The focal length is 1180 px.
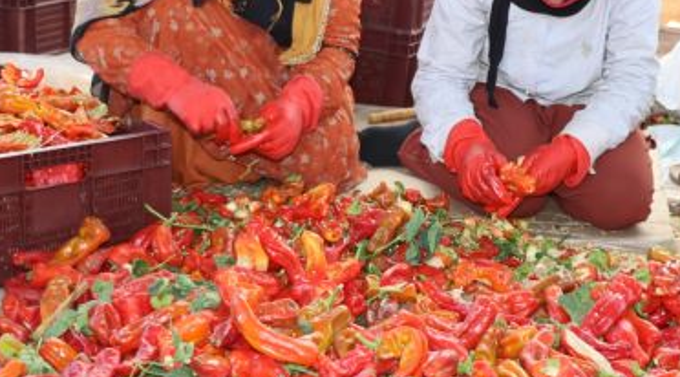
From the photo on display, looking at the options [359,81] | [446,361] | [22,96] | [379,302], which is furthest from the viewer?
[359,81]

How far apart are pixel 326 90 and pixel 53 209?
1.13 m

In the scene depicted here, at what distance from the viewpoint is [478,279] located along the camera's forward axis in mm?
3407

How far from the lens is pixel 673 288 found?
322cm

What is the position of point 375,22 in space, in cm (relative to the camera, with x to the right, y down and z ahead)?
(17, -80, 565)

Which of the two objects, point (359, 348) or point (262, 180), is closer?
point (359, 348)

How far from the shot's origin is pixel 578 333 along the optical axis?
115 inches

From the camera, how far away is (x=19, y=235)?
3.48 m

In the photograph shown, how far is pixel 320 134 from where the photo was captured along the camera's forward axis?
430cm

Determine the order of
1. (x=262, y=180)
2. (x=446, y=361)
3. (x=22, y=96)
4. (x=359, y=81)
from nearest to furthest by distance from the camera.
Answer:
(x=446, y=361) → (x=22, y=96) → (x=262, y=180) → (x=359, y=81)

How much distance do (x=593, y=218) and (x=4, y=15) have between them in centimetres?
350

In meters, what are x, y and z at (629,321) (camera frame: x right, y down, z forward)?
(0.75, 0.34, 3.07)

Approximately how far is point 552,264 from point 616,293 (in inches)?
24.1

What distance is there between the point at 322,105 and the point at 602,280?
1309 mm

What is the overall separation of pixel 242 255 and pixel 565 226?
1.56 meters

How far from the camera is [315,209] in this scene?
12.5 feet

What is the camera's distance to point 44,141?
11.6ft

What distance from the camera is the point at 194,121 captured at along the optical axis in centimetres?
381

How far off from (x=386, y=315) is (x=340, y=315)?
32 cm

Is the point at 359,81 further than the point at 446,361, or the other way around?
the point at 359,81

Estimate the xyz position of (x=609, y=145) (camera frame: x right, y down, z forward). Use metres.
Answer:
(0.94, -0.15, 4.09)

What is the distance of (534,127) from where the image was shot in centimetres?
429
